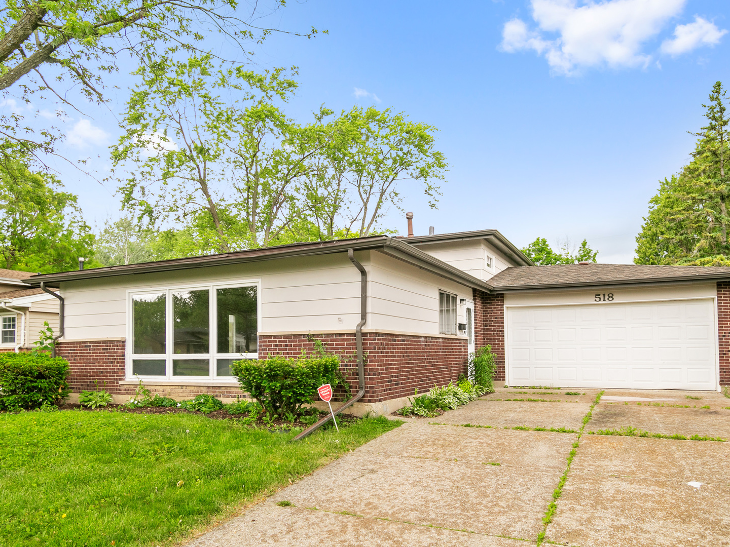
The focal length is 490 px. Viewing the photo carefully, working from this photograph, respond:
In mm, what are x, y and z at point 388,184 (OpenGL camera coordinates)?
(1302, 4880, -27056)

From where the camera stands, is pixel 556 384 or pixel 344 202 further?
pixel 344 202

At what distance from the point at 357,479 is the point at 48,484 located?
2.66 metres

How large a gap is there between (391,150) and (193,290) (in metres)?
19.9

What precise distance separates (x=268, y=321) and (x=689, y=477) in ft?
19.8

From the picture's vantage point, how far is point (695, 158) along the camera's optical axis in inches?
997

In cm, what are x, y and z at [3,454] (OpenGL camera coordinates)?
(-386, -194, -536)

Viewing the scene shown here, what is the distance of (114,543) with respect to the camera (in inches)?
125

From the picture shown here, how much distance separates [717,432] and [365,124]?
897 inches

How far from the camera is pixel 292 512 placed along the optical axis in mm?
3779

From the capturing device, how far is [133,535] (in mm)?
3268

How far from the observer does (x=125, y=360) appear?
9.47m

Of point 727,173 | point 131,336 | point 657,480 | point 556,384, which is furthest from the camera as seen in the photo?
point 727,173

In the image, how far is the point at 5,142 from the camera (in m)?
9.78

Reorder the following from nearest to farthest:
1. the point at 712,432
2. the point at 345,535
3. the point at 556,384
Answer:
1. the point at 345,535
2. the point at 712,432
3. the point at 556,384

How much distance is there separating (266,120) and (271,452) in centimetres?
2039

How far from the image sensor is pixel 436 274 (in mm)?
9752

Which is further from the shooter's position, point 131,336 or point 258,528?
point 131,336

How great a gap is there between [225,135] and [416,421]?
64.4 ft

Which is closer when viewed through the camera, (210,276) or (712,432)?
(712,432)

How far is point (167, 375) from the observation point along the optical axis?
9034 mm

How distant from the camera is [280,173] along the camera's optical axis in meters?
24.5

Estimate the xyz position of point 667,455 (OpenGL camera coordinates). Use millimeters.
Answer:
(3196, -1926, -5146)
